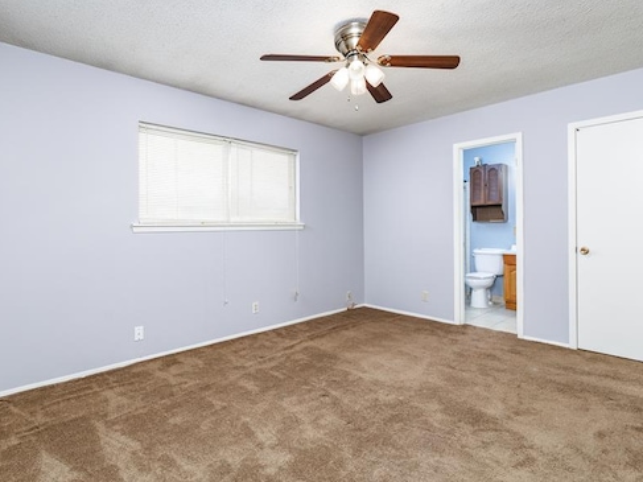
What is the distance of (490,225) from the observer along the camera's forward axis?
5973 mm

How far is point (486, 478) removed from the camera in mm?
1779

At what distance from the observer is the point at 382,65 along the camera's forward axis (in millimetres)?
2256

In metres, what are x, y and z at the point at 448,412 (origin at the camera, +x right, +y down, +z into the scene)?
(0.79, 1.06, 2.40)

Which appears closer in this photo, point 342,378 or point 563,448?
point 563,448

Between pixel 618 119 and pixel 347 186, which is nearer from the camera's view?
pixel 618 119

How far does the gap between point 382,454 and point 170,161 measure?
3.00m

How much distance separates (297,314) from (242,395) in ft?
6.46

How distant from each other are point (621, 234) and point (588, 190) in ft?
1.52

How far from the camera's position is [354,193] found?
5.32 meters

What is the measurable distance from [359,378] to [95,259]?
2304 millimetres

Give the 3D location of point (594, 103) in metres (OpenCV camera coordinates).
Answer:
(2.49, -1.25, 3.36)

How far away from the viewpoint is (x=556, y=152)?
3602 mm

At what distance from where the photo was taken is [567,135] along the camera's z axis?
352cm

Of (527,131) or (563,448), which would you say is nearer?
(563,448)

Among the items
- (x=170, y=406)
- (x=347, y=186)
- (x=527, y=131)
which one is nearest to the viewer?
(x=170, y=406)

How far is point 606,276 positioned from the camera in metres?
3.36

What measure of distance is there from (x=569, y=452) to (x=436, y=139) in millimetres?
3509

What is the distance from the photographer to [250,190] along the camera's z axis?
4.21m

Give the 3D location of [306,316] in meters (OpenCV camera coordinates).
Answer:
(-0.18, 0.92, 4.71)

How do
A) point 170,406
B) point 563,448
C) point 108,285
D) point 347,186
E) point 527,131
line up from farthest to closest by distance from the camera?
point 347,186 > point 527,131 > point 108,285 > point 170,406 > point 563,448

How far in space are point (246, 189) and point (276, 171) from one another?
1.61 feet

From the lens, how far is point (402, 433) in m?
2.17
